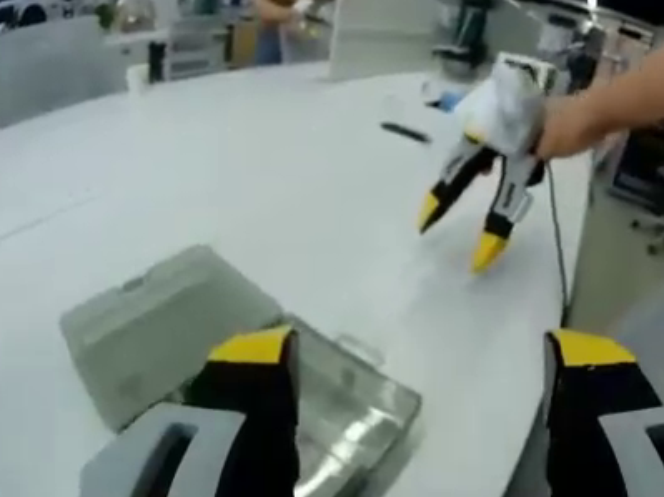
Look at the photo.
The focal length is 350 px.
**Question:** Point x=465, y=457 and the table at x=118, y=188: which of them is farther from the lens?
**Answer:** the table at x=118, y=188

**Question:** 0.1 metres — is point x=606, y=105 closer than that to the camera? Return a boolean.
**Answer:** false

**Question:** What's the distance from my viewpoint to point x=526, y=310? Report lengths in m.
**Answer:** 0.322 metres

